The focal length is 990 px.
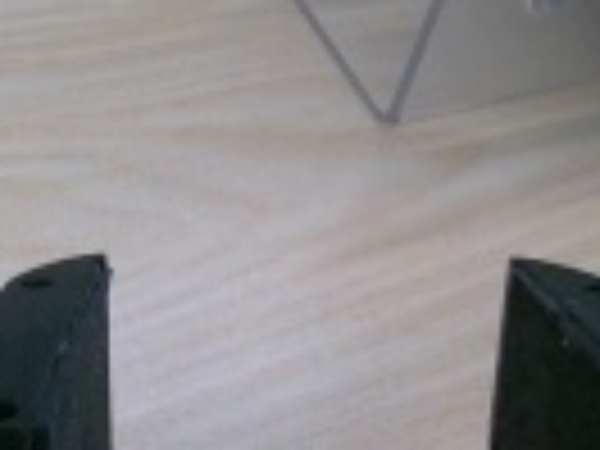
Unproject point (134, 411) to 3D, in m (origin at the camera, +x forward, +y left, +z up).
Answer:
(0.162, 0.028, -0.031)

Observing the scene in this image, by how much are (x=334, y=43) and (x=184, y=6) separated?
35mm

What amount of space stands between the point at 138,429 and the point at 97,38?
0.095m

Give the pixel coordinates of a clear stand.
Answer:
(461, 2)

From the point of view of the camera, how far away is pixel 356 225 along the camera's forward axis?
0.655 feet

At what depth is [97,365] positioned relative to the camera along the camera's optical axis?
0.107m

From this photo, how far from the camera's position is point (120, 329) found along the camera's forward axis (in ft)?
0.562

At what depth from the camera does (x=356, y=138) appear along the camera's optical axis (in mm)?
216

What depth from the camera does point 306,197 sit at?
20.1cm

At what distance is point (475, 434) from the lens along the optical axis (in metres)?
0.175

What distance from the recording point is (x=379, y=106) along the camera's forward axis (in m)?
0.220

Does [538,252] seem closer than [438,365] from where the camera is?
No

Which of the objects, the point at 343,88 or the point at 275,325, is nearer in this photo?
the point at 275,325

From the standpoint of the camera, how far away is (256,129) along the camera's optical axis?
0.691ft

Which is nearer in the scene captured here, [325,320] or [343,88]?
[325,320]

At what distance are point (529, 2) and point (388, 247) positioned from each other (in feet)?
0.187

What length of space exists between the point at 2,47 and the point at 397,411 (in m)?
0.112

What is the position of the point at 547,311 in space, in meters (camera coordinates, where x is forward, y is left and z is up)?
(0.101, -0.025, -0.009)
